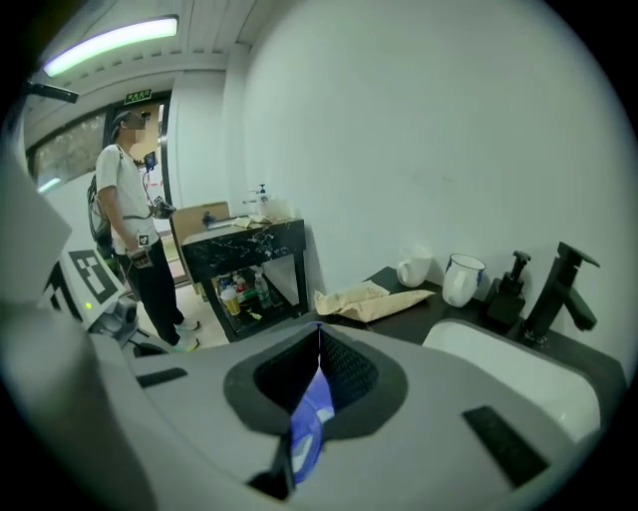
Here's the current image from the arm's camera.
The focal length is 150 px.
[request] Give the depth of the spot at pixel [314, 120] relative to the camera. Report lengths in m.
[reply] I'd estimate 0.485 metres.
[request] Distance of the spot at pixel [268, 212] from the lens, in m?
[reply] The spot at pixel [268, 212] sits about 0.806 metres away.
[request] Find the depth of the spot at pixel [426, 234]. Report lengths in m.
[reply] It's about 0.315 metres away.
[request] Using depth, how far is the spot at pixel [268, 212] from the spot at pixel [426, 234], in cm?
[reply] About 75.3 centimetres apart.
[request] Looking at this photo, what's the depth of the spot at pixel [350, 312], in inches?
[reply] 9.2 inches.
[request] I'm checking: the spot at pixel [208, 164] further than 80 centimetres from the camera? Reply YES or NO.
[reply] YES
